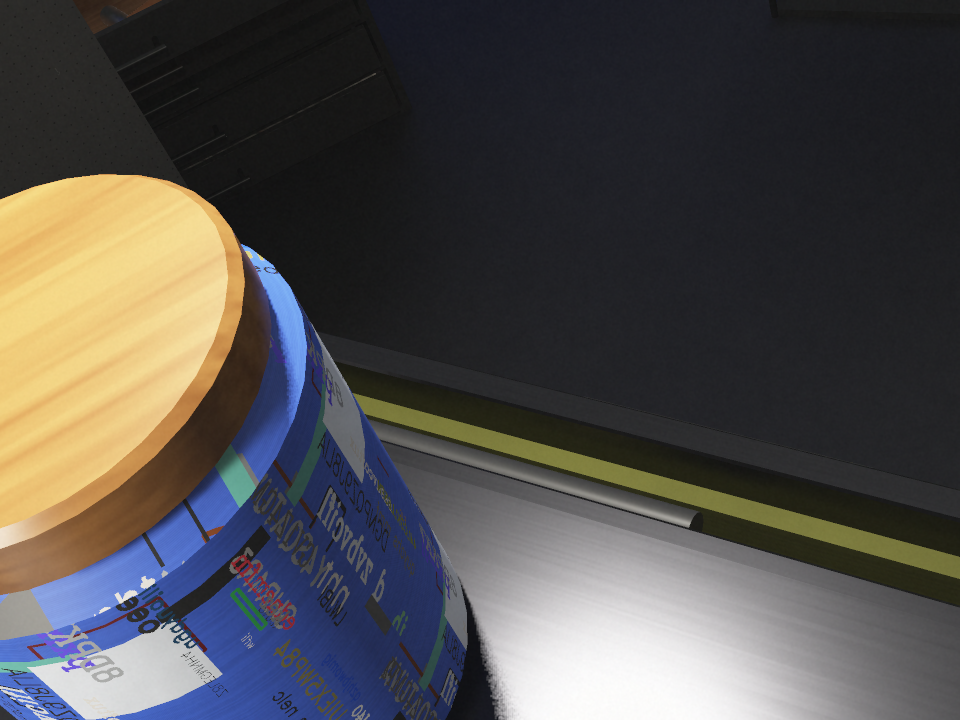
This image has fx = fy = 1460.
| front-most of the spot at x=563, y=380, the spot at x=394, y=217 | The spot at x=563, y=380. |
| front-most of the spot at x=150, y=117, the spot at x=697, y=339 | The spot at x=697, y=339. |
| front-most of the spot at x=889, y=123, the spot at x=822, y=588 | The spot at x=822, y=588. |
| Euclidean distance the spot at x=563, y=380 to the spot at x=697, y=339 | 0.6 feet. |
